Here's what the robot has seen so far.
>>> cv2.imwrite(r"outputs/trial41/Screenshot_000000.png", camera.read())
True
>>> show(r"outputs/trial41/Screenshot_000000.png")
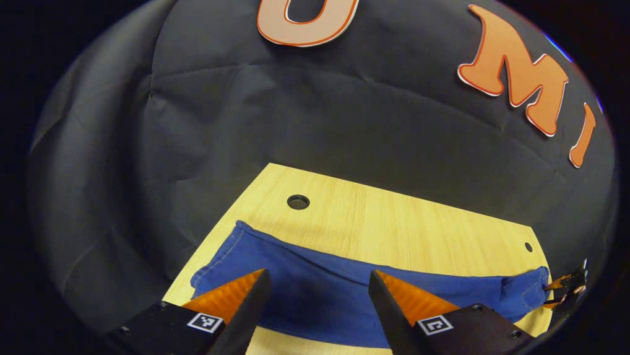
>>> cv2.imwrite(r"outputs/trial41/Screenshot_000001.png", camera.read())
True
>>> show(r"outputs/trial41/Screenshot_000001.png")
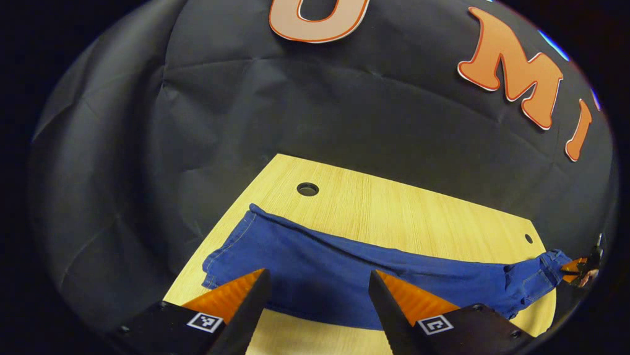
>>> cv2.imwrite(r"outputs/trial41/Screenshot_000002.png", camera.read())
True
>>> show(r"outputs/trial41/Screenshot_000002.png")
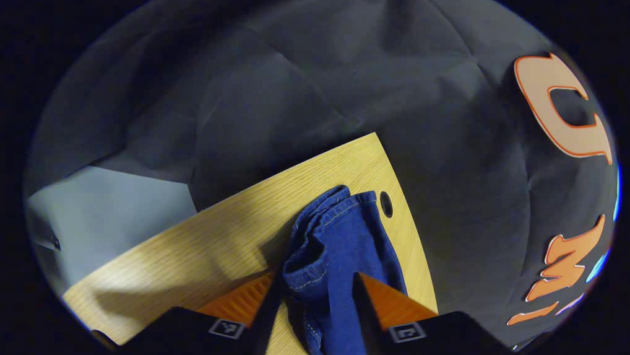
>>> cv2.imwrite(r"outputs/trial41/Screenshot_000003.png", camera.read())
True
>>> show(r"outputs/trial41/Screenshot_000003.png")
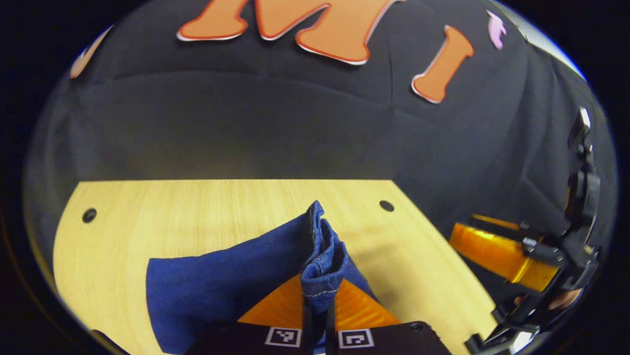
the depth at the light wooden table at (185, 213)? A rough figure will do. About 368 mm.
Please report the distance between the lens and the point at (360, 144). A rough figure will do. Roughly 506 mm from the viewpoint.
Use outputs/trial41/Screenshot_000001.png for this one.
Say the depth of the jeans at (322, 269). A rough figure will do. About 256 mm from the camera.
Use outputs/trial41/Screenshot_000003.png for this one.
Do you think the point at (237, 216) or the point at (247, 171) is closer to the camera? The point at (237, 216), by the look of it.
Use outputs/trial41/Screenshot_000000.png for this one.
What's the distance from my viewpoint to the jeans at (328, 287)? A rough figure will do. Its depth is about 249 mm.
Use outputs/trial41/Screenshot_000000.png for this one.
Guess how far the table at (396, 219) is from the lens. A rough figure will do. Its depth is about 407 mm.
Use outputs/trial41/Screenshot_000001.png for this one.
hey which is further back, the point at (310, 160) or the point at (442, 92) The point at (310, 160) is deeper.
